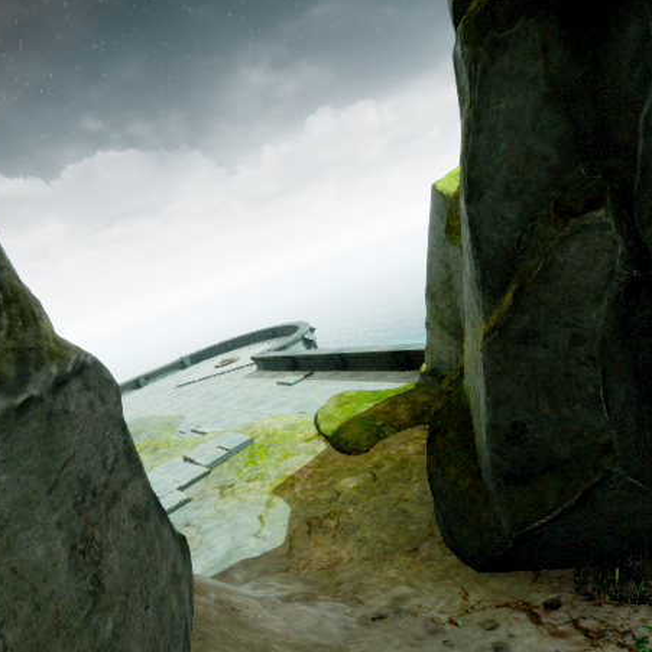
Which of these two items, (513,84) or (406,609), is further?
(406,609)

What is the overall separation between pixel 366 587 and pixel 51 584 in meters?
5.45

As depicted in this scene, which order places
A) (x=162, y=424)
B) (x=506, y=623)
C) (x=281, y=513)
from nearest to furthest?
(x=506, y=623), (x=281, y=513), (x=162, y=424)

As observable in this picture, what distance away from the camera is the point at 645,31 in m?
4.17

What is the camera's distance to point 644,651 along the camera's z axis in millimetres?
3951

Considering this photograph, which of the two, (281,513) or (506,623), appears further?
(281,513)

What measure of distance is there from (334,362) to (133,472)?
18.1 meters

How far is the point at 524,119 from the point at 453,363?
790 cm

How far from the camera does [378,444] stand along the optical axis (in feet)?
35.1

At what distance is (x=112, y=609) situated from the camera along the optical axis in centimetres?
190

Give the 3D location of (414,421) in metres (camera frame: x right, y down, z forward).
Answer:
(2.13, 2.35, 11.28)

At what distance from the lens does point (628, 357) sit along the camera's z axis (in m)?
5.02

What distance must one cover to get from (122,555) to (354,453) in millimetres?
8842

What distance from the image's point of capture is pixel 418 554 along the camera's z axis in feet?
22.0

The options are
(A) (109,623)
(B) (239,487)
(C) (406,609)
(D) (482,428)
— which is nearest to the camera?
(A) (109,623)

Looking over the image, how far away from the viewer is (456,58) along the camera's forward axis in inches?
244

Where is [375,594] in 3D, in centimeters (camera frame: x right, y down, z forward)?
(63, 348, 590)

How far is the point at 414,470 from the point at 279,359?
1532cm

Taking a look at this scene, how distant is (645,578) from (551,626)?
1.19 meters

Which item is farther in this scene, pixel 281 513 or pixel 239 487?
pixel 239 487

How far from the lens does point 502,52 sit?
509 centimetres

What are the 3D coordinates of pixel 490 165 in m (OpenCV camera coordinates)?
(1.82, -1.77, 5.28)

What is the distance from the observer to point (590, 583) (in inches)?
208
